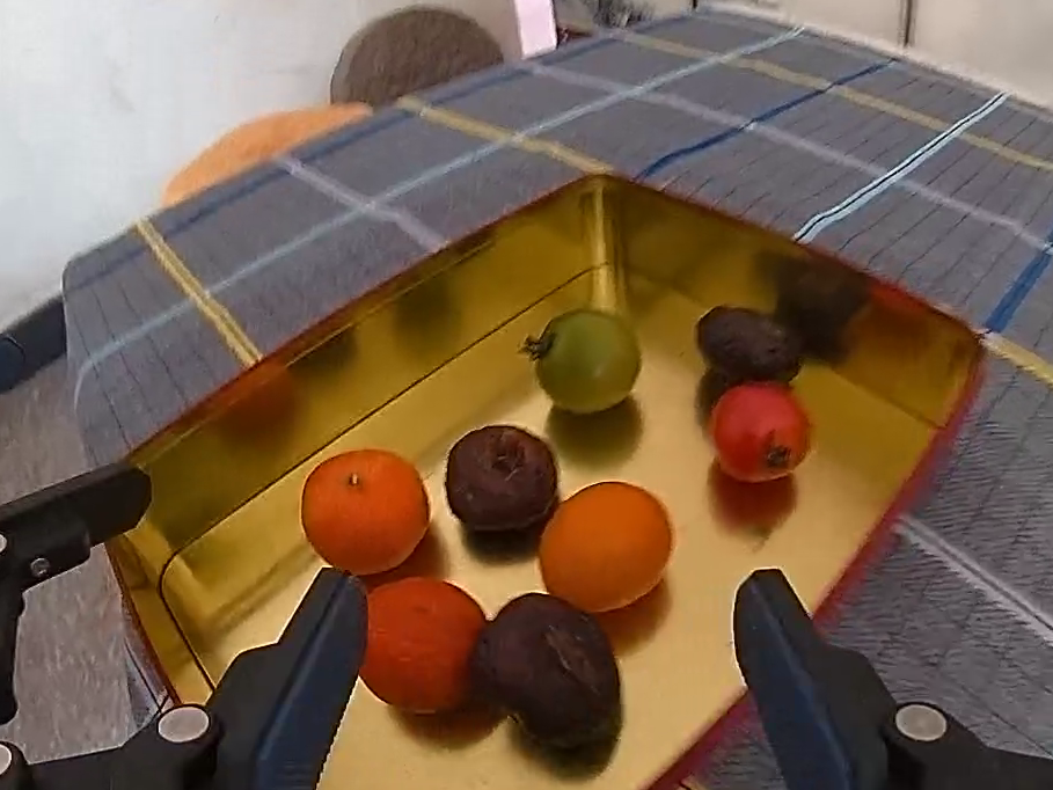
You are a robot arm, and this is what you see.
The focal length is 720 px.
**Question:** Compared with the right side of the image, does the left side show more or less of the red fruit located at (762, 429)?
A. less
B. more
**Answer:** A.

**Question:** Dragging the mouse pointer from the red fruit located at (762, 429) to the dark brown fruit located at (498, 476) in this image, which way would it move, left or right?
A. left
B. right
**Answer:** A.

